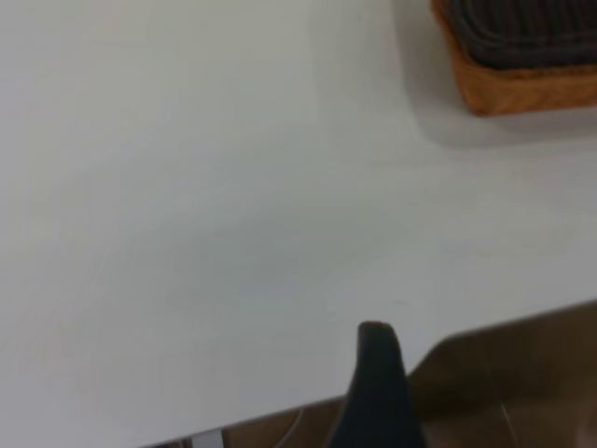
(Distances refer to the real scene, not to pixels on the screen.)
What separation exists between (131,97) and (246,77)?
0.114 metres

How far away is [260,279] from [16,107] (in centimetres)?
30.1

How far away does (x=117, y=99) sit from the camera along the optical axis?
1.851 ft

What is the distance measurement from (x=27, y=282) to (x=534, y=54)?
1.485 feet

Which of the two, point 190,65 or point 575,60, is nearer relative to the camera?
point 575,60

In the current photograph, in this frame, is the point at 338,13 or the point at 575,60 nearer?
the point at 575,60

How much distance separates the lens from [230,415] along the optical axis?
44.7 centimetres

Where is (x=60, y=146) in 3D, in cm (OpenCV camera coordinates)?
(-23.1, -8.0, 54.5)

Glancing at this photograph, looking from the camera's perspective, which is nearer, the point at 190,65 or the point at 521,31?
the point at 521,31

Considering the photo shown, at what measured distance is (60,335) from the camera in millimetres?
475

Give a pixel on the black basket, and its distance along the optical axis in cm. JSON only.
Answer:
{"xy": [522, 28], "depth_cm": 45.7}

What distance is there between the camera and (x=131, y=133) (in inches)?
21.60

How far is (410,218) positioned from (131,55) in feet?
1.070

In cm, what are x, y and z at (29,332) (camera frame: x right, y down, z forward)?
(-22.7, 8.4, 47.6)

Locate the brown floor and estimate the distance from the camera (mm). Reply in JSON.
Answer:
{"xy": [522, 374], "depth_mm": 1261}

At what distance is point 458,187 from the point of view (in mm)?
521

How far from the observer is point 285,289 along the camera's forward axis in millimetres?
486

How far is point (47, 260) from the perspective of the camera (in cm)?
50.0

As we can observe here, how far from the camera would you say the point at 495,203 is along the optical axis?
51.4cm
